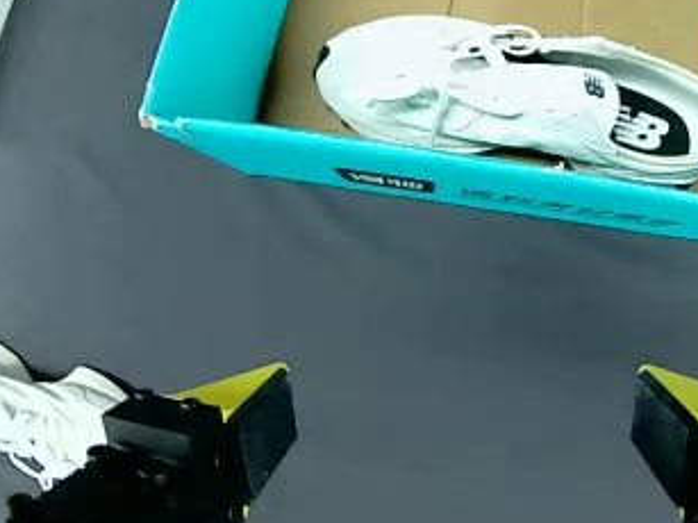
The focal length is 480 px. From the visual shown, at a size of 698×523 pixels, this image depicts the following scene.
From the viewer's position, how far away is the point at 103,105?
0.397 metres

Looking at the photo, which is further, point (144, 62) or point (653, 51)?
point (144, 62)

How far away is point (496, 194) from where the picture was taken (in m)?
0.267

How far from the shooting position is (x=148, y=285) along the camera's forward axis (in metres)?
0.389

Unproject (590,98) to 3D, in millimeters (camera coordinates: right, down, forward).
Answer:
(137, -94, 239)

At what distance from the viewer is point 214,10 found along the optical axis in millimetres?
251

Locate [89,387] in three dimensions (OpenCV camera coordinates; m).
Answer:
(-0.248, 0.121, 0.390)

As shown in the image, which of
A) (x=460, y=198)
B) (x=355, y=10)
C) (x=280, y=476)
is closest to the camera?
(x=460, y=198)

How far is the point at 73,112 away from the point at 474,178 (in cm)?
39.6

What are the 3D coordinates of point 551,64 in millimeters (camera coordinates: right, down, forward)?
(120, -120, 254)

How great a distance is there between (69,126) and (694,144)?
54.7 centimetres

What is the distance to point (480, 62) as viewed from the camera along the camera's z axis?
26.0 centimetres

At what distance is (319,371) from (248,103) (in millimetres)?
209

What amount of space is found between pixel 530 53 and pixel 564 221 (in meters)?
0.143

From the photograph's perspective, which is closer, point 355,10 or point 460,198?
point 460,198

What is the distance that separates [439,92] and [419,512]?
32.4 cm

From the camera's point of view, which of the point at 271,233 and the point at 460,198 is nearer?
the point at 460,198

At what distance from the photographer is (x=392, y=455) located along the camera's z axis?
36.1 centimetres

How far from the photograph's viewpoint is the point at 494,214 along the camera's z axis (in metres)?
0.344

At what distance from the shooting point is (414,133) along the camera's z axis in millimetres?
290

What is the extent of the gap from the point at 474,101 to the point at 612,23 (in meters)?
0.192

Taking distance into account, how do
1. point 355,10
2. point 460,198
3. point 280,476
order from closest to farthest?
point 460,198, point 355,10, point 280,476

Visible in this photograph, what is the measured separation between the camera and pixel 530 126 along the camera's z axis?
246mm
